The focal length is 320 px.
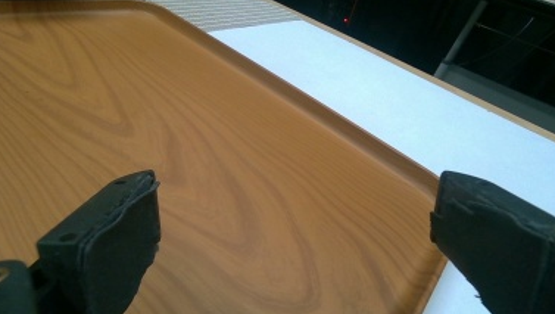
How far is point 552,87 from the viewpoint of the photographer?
1559 millimetres

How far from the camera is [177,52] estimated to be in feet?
0.959

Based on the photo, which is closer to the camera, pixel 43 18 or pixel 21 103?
pixel 21 103

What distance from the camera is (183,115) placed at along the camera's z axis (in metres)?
0.218

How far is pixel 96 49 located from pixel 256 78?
0.444 ft

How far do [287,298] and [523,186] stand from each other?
244 mm

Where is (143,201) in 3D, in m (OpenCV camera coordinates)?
(-0.033, 0.011, 0.078)

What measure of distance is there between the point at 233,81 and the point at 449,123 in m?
0.224

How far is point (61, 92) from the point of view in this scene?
8.06 inches

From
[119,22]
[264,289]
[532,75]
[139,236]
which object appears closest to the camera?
[139,236]

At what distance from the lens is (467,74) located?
1.630 meters

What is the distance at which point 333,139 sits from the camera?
24.3 cm

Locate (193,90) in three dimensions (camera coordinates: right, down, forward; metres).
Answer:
(-0.065, -0.051, 0.247)

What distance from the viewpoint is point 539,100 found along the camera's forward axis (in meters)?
1.600

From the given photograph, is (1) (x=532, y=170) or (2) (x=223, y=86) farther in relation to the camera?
(1) (x=532, y=170)

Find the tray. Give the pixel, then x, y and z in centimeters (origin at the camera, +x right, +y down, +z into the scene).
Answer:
(178, 134), at (-6.3, -1.4, 20.1)

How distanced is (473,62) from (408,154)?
5.495 feet

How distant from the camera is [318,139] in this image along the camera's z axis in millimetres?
238
